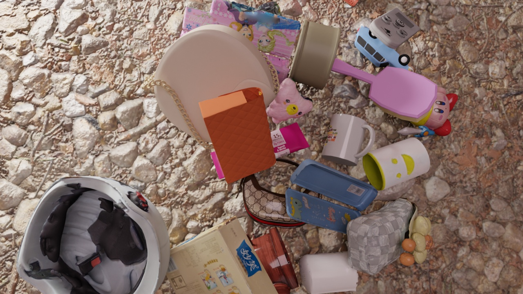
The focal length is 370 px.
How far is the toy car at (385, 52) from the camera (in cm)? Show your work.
Endpoints: (357, 32), (411, 70)
Actual size ≈ 14.4 cm
Size in the image = √((411 − 357)² + (70 − 32)²) = 66 px
Distance from the camera = focal length × actual size ÷ size in the image = 370 × 14.4 ÷ 66 = 80.7 cm
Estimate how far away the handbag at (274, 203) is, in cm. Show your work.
Endpoints: (277, 158), (277, 227)
Actual size ≈ 14.0 cm
Size in the image = 227 − 158 = 69 px
Distance from the camera = focal length × actual size ÷ size in the image = 370 × 14.0 ÷ 69 = 75.1 cm
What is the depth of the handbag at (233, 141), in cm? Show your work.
Endpoints: (228, 93), (254, 173)
Actual size ≈ 15.4 cm
Size in the image = √((254 − 228)² + (173 − 93)²) = 84 px
Distance from the camera = focal length × actual size ÷ size in the image = 370 × 15.4 ÷ 84 = 67.8 cm
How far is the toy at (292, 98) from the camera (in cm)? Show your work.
Endpoints: (267, 115), (297, 88)
Actual size ≈ 8.4 cm
Size in the image = √((297 − 267)² + (115 − 88)²) = 40 px
Distance from the camera = focal length × actual size ÷ size in the image = 370 × 8.4 ÷ 40 = 77.7 cm
